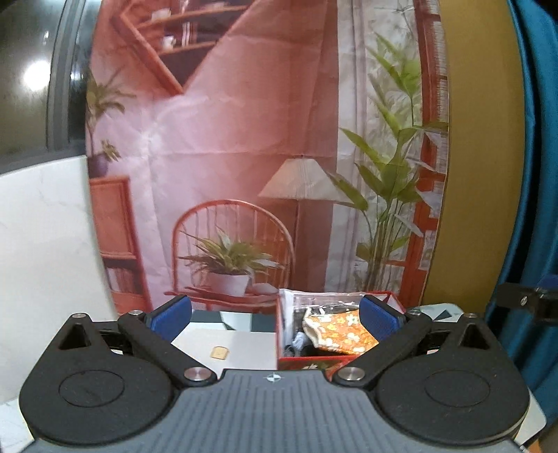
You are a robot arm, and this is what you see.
Input: Using depth, how far is the small tan tag seen at (219,352) from the spot seen at (340,332)? Tell me briefly.
Output: Around 29.0 centimeters.
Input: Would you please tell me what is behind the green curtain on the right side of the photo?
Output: The curtain on the right is actually blue, and what is behind it can't be seen.
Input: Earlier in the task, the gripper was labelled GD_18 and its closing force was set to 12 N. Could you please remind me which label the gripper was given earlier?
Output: It was labelled GD_18.
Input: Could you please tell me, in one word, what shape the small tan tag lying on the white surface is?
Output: Square
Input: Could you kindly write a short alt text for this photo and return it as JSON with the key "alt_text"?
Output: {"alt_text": "Two dark gripper fingers in front of an open box of packaged items on a white surface, with a pink room scene showing a chair, a lamp and plants behind."}
